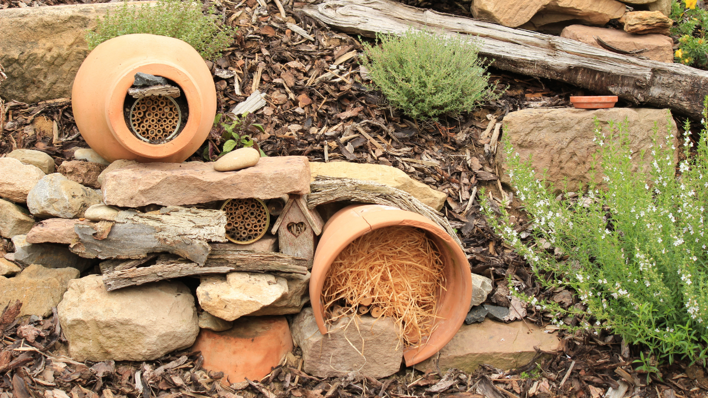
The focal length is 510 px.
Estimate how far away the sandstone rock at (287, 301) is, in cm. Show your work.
Endpoints: (247, 315), (309, 271)
Real size: about 43.0 cm
Apparent size = sqrt((309 - 247)^2 + (315 - 271)^2) = 76 px
Depth = focal length * real size / apparent size = 510 * 43.0 / 76 = 288.6 cm
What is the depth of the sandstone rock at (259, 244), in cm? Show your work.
Endpoints: (238, 244), (278, 246)
Real size: about 23.2 cm
Apparent size = sqrt((278 - 238)^2 + (246 - 244)^2) = 40 px
Depth = focal length * real size / apparent size = 510 * 23.2 / 40 = 295.8 cm
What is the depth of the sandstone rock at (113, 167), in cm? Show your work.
Endpoints: (98, 181), (134, 160)
Real size: about 24.8 cm
Apparent size = sqrt((134 - 98)^2 + (181 - 160)^2) = 42 px
Depth = focal length * real size / apparent size = 510 * 24.8 / 42 = 301.1 cm
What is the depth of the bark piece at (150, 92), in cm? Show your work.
Endpoints: (127, 92), (180, 91)
Real size: about 27.7 cm
Apparent size = sqrt((180 - 127)^2 + (92 - 91)^2) = 53 px
Depth = focal length * real size / apparent size = 510 * 27.7 / 53 = 266.5 cm
